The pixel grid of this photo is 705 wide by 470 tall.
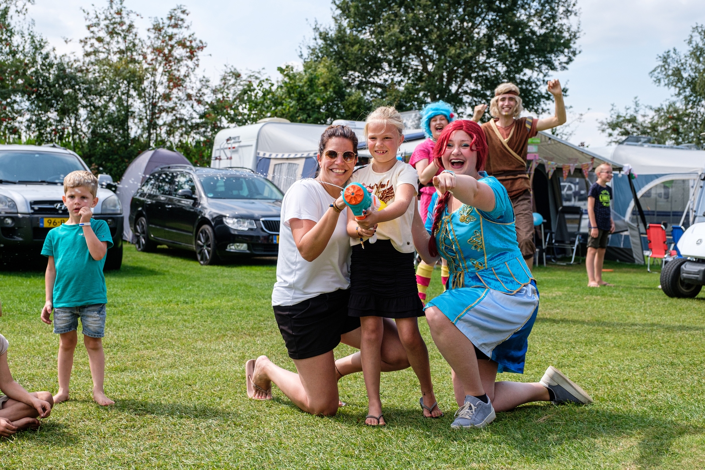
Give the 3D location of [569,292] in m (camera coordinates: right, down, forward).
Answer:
(2.83, 0.74, 8.34)

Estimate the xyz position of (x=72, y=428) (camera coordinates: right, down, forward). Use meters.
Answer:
(-1.32, 0.91, 3.01)

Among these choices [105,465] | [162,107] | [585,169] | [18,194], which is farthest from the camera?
[162,107]

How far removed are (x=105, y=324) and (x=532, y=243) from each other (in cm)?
370

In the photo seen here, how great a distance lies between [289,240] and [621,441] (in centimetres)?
181

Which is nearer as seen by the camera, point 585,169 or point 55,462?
point 55,462

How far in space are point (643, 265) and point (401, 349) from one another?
11502 mm

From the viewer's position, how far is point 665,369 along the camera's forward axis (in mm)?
4176

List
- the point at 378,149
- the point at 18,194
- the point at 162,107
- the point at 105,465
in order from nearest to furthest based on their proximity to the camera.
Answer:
the point at 105,465 < the point at 378,149 < the point at 18,194 < the point at 162,107

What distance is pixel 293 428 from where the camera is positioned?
3.08m

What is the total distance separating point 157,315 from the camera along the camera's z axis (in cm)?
603

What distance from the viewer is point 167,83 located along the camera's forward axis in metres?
20.2

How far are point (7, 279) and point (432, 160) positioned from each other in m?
6.41

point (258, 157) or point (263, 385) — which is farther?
point (258, 157)

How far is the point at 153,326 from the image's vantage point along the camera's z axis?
5.51 meters

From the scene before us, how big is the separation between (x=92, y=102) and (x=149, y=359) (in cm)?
1741

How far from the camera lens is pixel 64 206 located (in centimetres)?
842

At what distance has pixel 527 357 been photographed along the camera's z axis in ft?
14.9

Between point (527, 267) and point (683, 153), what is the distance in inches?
559

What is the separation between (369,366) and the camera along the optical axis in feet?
10.3

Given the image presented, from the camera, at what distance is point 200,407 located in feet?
11.1

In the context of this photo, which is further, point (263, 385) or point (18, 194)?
point (18, 194)

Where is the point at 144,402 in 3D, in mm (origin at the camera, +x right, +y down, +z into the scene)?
(-1117, 899, 3438)
